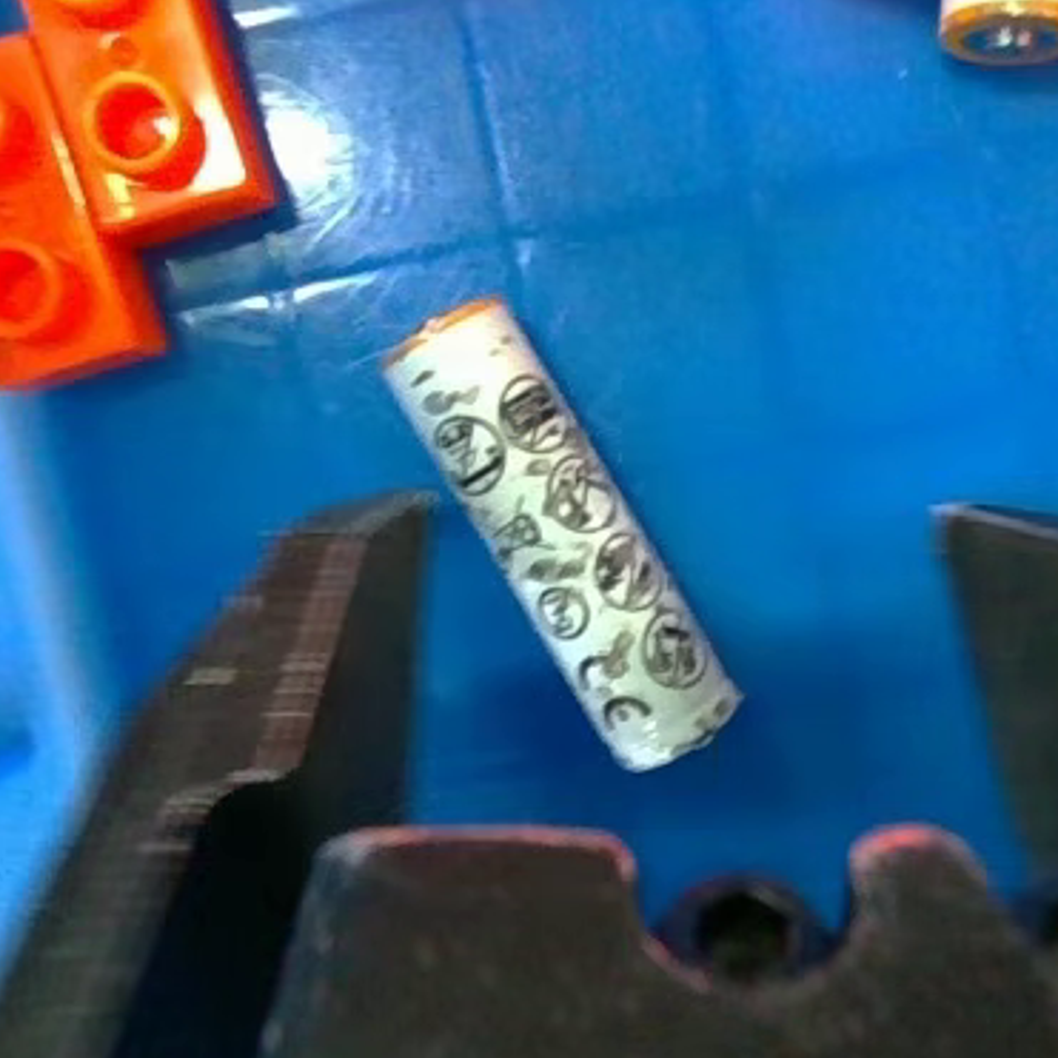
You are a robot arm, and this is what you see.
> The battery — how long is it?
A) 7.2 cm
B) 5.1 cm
B) 5.1 cm
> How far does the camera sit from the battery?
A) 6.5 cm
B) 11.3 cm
B) 11.3 cm
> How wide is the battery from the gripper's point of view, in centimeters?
1.4 cm.
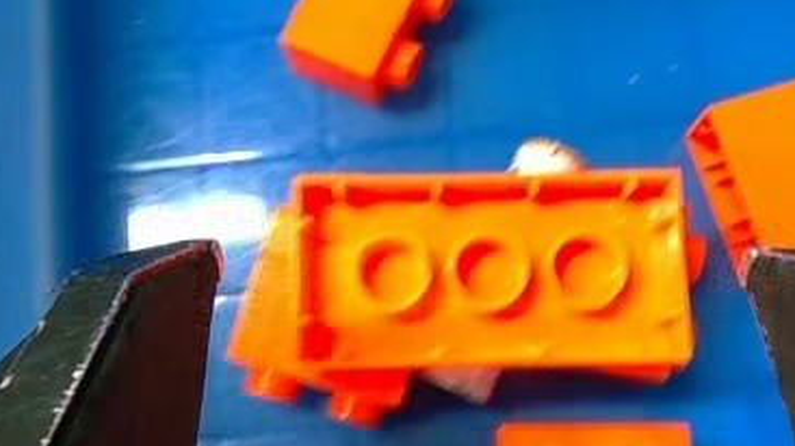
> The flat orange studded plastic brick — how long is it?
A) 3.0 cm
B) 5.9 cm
B) 5.9 cm
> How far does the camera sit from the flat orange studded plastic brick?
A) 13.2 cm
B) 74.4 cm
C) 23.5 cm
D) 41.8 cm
A) 13.2 cm
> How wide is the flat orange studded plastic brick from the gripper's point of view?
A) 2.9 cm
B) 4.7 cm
A) 2.9 cm
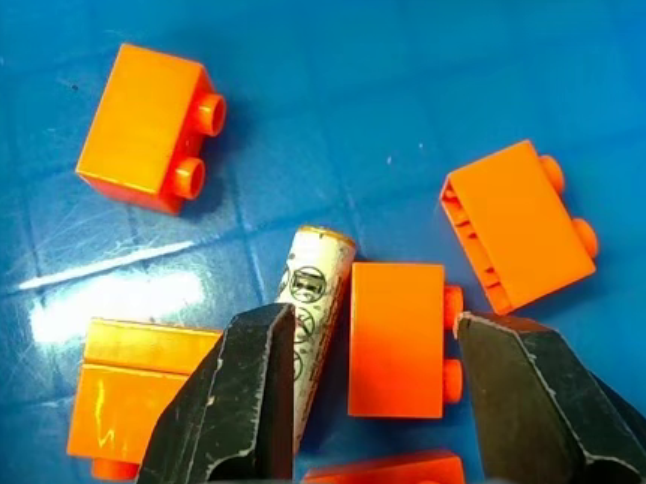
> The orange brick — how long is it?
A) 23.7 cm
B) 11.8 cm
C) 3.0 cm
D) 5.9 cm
C) 3.0 cm
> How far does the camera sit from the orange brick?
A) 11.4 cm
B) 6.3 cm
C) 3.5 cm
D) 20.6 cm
A) 11.4 cm
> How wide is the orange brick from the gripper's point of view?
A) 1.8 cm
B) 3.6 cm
A) 1.8 cm
